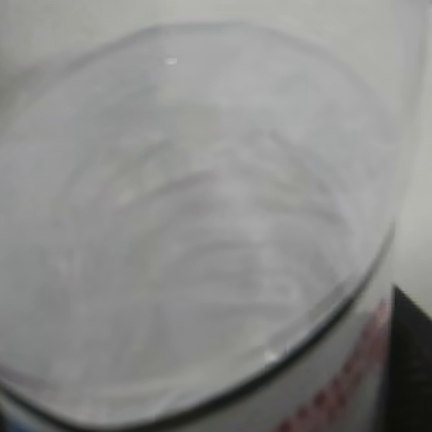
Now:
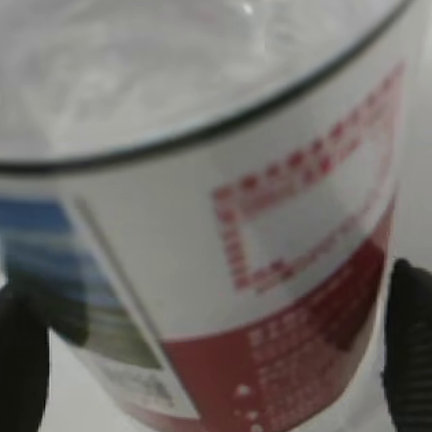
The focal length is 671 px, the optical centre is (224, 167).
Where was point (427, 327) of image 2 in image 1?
on the gripper
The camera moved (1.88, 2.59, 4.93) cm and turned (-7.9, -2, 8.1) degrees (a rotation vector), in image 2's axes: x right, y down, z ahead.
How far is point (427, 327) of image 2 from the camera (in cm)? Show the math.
In image 1: it moves with the camera, so can't triangulate
Depth ~ 9.8 cm
